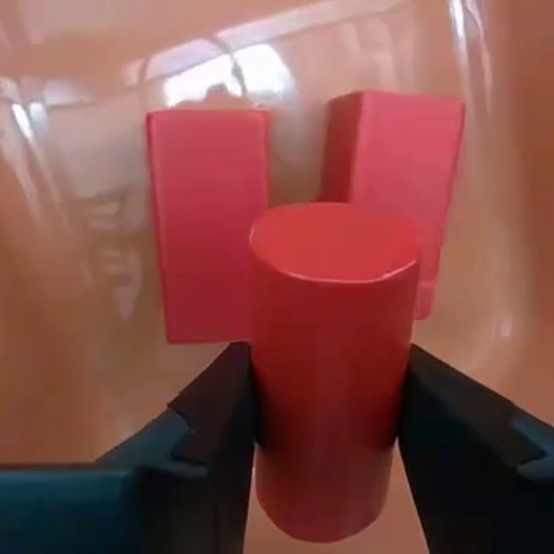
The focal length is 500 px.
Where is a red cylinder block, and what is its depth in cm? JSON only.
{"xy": [334, 253], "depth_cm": 7.8}
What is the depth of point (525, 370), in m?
0.170
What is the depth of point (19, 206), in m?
0.142
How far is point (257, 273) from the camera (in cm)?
8.0
